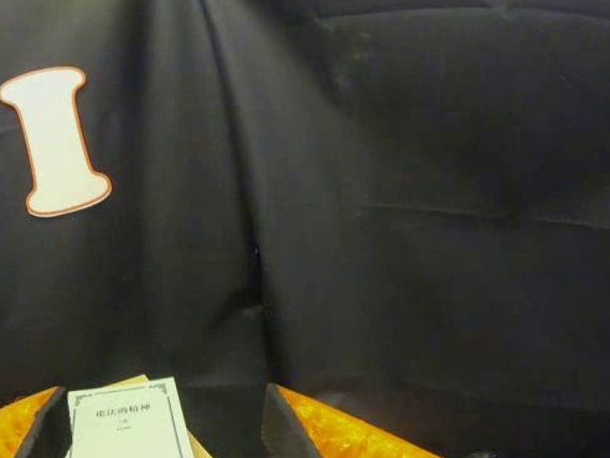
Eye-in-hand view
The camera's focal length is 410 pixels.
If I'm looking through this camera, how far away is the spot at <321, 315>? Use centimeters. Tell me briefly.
About 75 cm.
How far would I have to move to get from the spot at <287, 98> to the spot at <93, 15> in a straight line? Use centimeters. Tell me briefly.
That's roughly 45 cm.
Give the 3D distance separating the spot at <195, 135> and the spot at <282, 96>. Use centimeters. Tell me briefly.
20 cm or so.
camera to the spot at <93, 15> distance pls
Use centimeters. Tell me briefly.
The spot at <93, 15> sits about 62 cm away.
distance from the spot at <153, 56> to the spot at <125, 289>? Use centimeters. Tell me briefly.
It comes to 57 cm.
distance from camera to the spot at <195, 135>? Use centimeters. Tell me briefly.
75 cm, roughly.
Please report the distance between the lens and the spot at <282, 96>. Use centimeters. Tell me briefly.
Approximately 69 cm.
